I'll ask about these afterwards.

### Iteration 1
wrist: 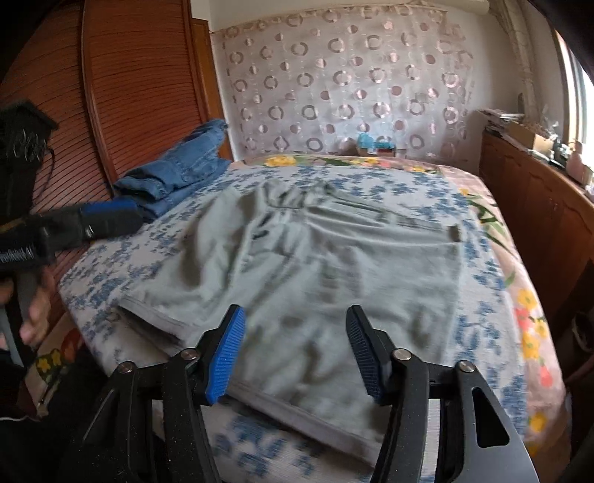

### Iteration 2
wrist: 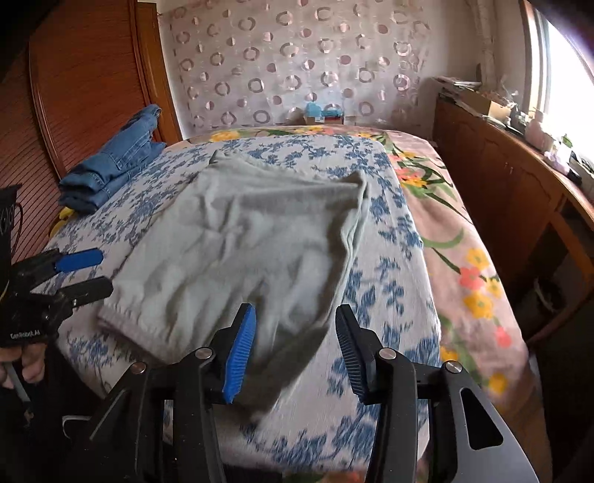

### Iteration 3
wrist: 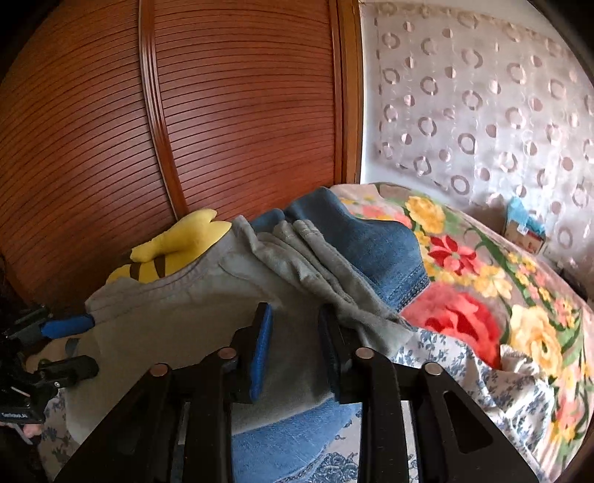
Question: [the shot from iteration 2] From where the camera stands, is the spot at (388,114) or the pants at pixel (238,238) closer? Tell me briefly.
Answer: The pants at pixel (238,238), it seems.

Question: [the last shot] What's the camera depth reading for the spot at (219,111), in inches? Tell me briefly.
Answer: About 23.8 inches from the camera.

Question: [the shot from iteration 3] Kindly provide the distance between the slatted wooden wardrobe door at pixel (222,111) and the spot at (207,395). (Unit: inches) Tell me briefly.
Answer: Approximately 30.2 inches.

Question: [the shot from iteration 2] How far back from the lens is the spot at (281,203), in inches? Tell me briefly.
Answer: Roughly 9.7 inches.

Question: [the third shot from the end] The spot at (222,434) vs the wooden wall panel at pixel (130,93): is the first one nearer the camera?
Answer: yes

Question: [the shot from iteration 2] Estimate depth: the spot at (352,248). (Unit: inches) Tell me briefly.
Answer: It's 8.0 inches away.

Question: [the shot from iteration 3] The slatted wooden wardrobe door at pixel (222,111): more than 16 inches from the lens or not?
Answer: yes

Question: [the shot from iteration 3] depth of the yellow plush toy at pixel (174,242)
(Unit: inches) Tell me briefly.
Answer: The yellow plush toy at pixel (174,242) sits about 21.3 inches away.

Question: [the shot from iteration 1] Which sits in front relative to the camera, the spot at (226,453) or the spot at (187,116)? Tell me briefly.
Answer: The spot at (226,453) is closer to the camera.

